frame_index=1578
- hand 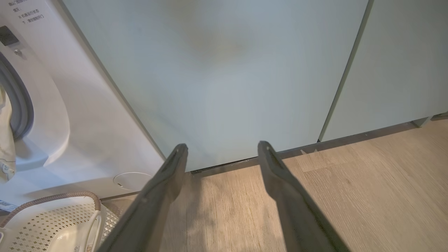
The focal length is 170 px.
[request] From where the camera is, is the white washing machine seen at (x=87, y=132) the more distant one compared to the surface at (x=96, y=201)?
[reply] Nope
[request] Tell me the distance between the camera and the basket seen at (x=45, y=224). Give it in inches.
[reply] Approximately 17.7 in
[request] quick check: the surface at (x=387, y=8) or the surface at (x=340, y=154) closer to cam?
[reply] The surface at (x=387, y=8)
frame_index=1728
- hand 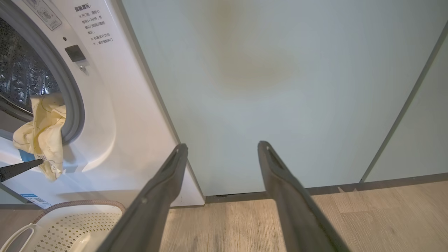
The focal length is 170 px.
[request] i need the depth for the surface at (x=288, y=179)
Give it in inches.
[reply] Approximately 3.1 in
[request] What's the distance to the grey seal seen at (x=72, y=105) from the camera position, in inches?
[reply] Approximately 12.0 in
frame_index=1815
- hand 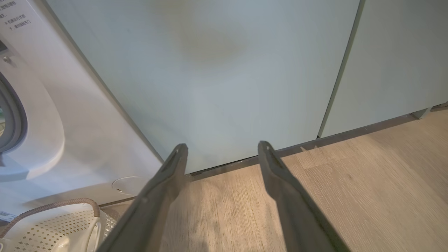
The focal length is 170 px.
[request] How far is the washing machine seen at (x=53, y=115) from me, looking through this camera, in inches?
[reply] Approximately 11.3 in
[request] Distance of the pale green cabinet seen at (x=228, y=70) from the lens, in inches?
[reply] Approximately 11.1 in
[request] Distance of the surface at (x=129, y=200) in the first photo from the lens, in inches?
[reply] Approximately 21.5 in
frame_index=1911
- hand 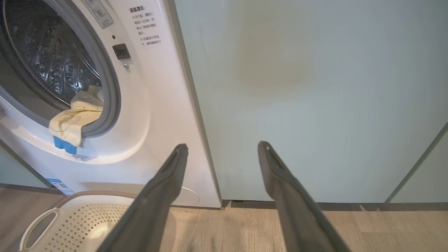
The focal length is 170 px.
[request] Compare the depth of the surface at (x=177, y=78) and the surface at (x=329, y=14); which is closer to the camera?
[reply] The surface at (x=329, y=14)
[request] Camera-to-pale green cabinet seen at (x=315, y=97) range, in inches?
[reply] Approximately 10.2 in
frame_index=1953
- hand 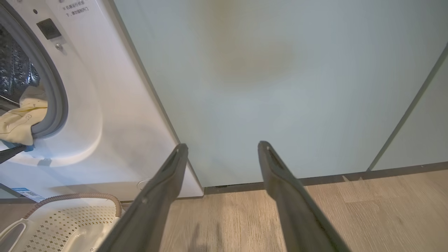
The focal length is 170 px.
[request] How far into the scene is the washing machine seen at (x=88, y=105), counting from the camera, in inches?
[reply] Approximately 11.3 in
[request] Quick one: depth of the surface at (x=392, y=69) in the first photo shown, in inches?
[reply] Approximately 13.4 in
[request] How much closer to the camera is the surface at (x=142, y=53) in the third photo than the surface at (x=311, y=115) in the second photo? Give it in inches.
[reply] 2.4 in
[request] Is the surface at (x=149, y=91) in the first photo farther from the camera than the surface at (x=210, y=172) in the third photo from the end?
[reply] Nope
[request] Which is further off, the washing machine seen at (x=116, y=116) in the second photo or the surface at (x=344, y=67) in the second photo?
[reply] The washing machine seen at (x=116, y=116) in the second photo
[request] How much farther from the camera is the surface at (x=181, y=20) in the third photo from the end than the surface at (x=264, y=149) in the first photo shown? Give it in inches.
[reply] 4.8 in
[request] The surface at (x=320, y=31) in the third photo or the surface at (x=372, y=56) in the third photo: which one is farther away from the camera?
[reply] The surface at (x=372, y=56) in the third photo
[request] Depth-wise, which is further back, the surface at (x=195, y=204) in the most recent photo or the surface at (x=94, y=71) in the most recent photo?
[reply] The surface at (x=195, y=204) in the most recent photo
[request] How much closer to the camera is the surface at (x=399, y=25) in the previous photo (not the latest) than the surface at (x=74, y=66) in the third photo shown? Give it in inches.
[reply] 1.5 in
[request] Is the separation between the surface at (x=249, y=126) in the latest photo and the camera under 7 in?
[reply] Nope
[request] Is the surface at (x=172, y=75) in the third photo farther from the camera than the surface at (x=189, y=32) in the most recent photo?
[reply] Yep
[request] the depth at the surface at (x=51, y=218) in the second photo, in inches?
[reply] Approximately 17.4 in
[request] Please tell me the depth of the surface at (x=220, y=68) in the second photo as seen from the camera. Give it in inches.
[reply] Approximately 9.6 in
